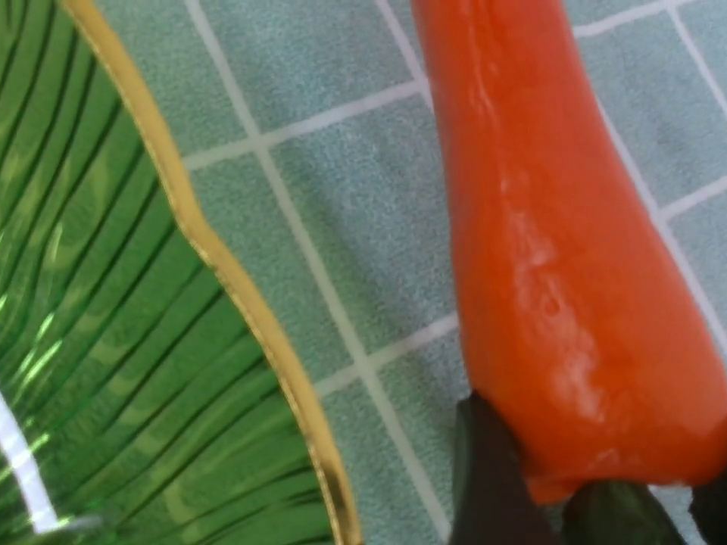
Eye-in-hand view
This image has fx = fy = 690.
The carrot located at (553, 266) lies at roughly 10 cm from the camera.
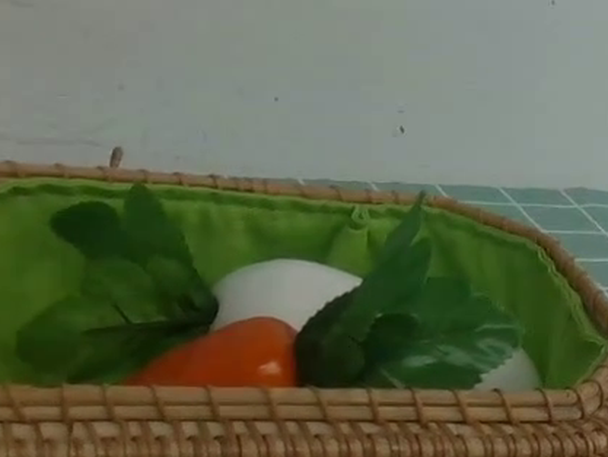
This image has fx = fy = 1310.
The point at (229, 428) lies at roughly 37 cm from the camera.
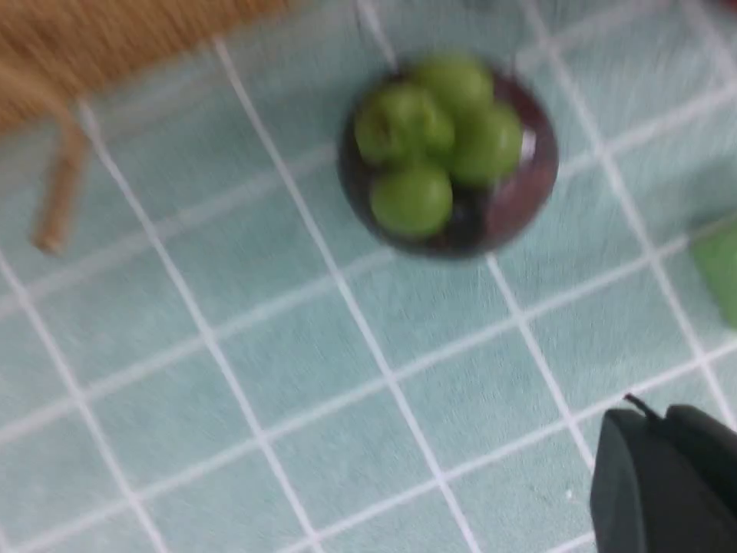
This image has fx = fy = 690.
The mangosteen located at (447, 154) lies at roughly 19 cm from the camera.
